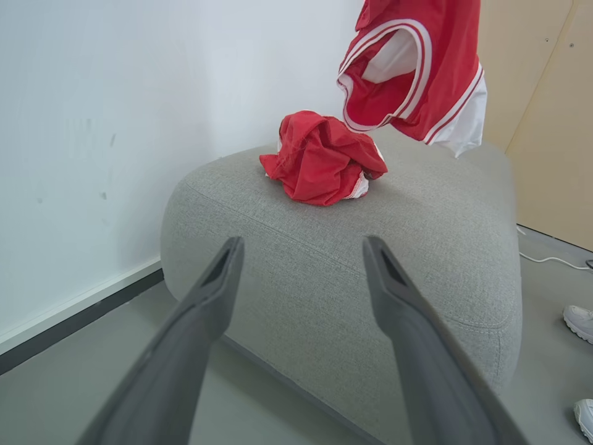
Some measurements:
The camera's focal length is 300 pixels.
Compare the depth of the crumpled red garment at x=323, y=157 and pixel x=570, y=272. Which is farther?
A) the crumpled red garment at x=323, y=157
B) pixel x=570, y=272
B)
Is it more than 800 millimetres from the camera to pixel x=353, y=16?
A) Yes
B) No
A)
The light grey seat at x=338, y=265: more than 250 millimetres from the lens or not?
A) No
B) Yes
B)
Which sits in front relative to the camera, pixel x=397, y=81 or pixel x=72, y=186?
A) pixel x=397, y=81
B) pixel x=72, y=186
A)
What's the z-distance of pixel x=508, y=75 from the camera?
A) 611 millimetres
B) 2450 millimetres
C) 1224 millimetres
C)
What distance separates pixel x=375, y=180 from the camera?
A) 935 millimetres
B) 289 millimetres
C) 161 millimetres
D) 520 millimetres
D)
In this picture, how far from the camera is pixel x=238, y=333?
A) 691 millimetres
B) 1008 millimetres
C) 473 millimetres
C)
